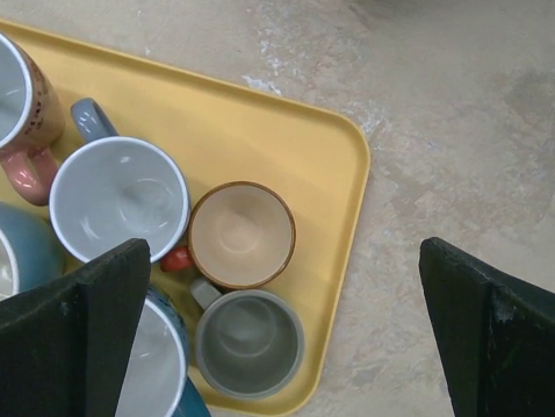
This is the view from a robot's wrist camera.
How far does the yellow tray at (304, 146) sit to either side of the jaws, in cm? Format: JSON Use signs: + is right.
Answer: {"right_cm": 1.4}
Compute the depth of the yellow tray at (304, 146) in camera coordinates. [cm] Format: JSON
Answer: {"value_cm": 33.5}
